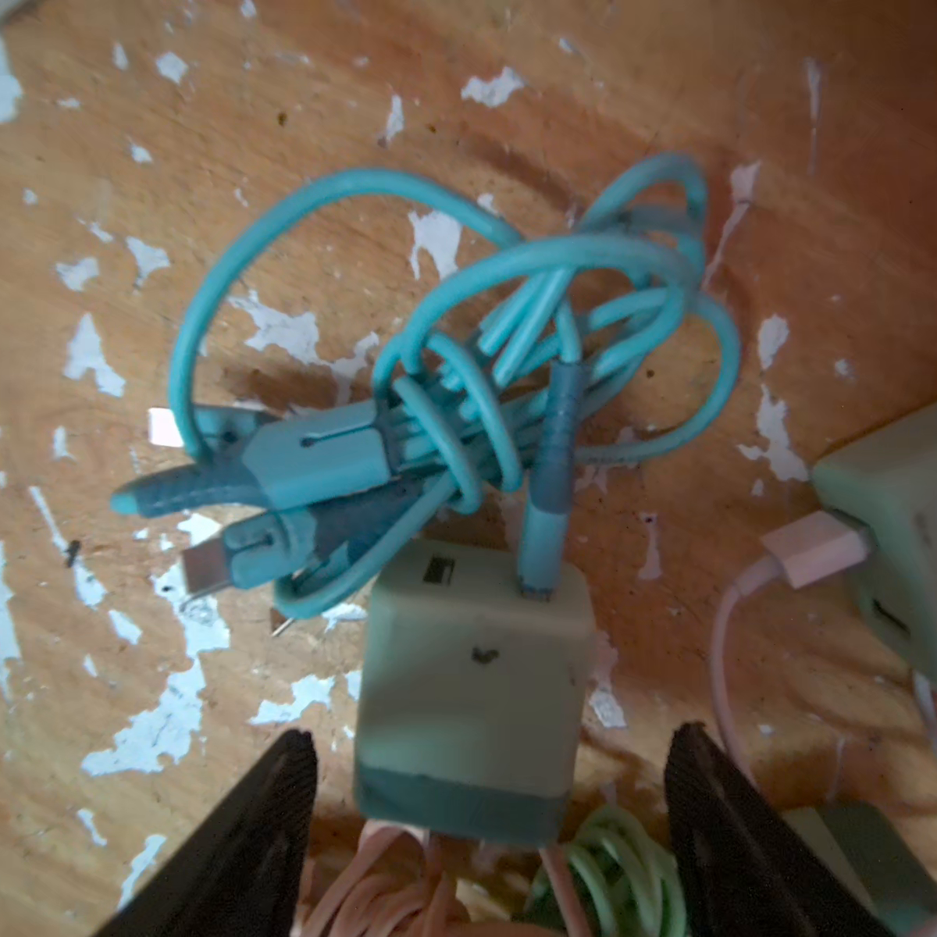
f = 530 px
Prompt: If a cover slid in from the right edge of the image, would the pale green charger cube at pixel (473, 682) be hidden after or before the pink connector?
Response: after

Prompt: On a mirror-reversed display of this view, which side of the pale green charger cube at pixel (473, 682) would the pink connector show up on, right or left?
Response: left

